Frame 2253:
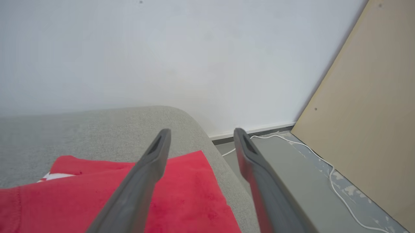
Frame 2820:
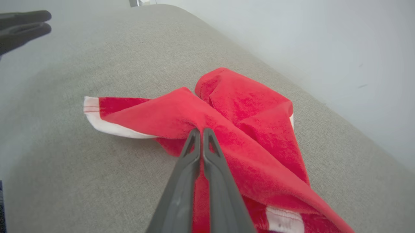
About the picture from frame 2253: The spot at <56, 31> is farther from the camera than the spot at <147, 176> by 0.247 m.
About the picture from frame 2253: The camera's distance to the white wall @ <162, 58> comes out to 0.448 m.
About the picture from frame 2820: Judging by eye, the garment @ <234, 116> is 0.171 m from the camera.
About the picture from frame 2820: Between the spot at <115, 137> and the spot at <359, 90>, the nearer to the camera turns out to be the spot at <115, 137>.
